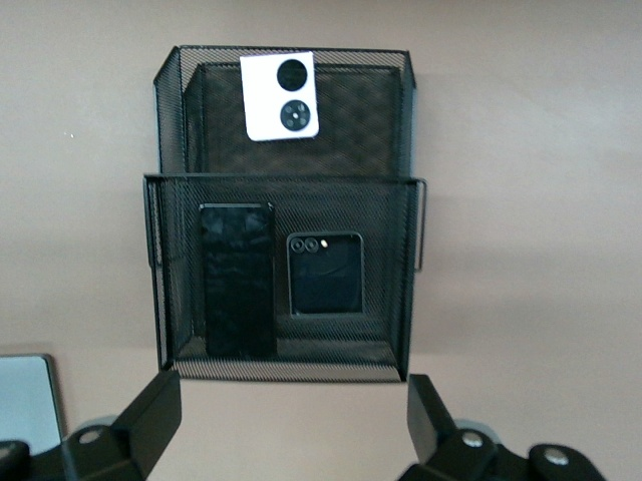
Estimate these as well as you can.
Prompt: How far does the hand have to reach forward to get level with the phone at pixel (237,230) in centimeters? Reply in plain English.
Response: Around 21.1 centimeters forward.

Prompt: Sighting down the gripper, is the phone at pixel (237,230) within 4 centimeters of that line? True or false?
Response: false

